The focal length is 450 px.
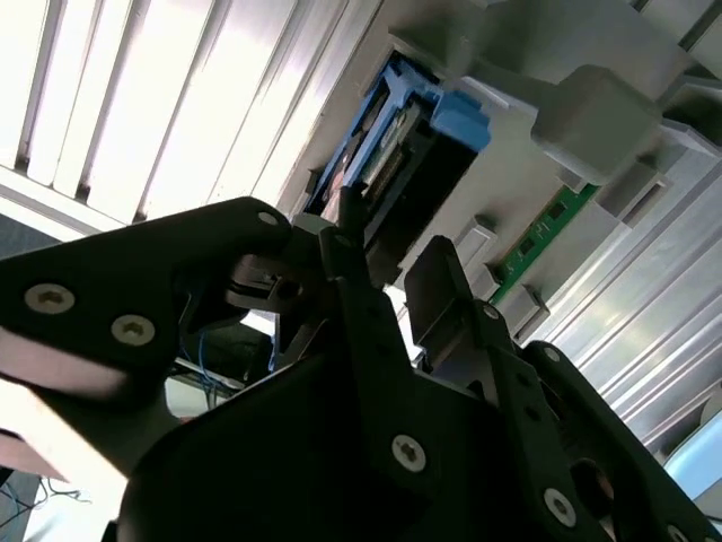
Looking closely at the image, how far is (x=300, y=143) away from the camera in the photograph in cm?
28.4

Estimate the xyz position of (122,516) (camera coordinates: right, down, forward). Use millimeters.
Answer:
(-29, 30, 53)

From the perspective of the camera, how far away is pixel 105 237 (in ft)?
0.25

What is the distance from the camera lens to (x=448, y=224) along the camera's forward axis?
301 millimetres

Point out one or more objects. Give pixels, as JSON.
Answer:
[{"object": "disk", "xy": [384, 134]}]

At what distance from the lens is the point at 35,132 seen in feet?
0.93

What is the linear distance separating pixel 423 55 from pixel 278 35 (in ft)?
0.29

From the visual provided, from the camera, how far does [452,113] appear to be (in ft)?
0.40

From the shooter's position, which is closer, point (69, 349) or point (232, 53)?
point (69, 349)

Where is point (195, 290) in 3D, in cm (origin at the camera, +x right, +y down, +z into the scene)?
(-3.4, 0.5, 9.4)

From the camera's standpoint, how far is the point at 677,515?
83 millimetres

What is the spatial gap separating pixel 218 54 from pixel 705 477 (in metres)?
0.50

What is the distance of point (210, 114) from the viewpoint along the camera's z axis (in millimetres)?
276

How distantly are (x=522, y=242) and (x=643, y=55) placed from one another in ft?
0.41

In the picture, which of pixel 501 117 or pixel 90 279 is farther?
pixel 501 117

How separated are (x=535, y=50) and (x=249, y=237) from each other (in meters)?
0.23

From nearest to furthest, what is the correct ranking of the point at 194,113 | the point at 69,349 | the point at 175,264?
the point at 69,349
the point at 175,264
the point at 194,113

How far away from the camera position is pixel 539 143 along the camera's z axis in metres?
0.15
